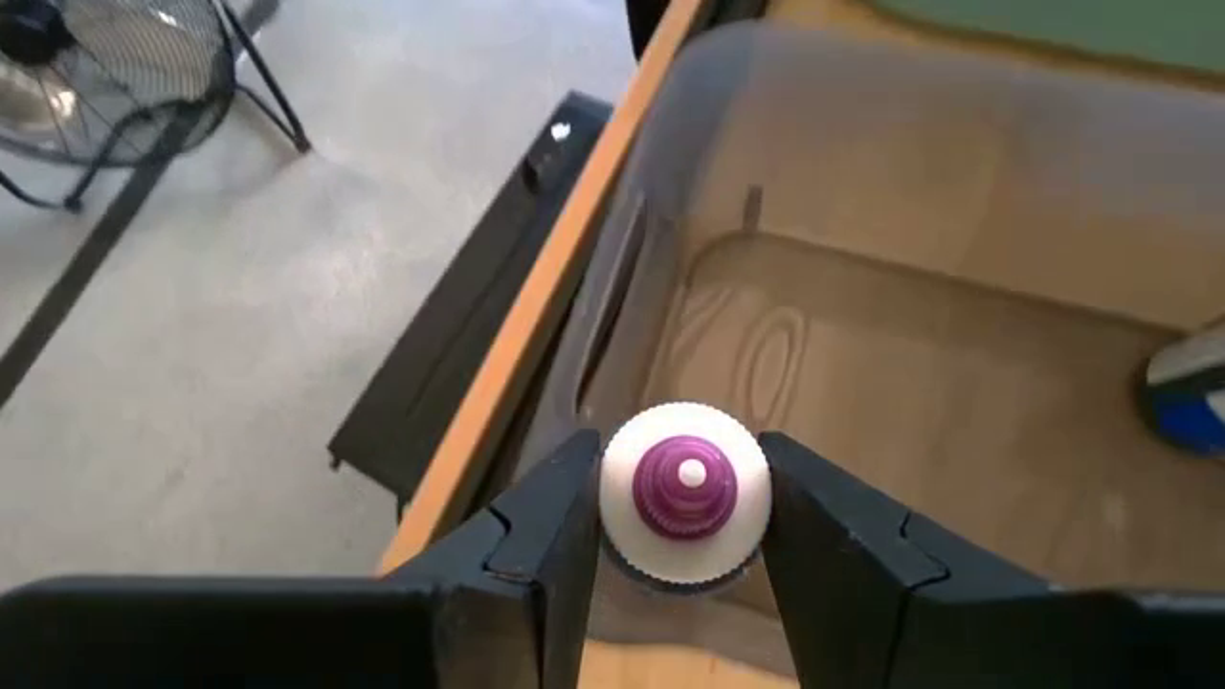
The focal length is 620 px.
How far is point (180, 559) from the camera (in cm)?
106.3
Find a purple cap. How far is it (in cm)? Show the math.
Position in the image: (682, 490)
Opposite edges: (632, 487), (735, 487)
Size in pixels = 735 - 632 = 103 px
Actual size: about 1.5 cm
Depth = focal length * actual size / size in pixels = 620 * 1.5 / 103 = 9.0 cm
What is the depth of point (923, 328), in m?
0.201
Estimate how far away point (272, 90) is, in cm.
120.2
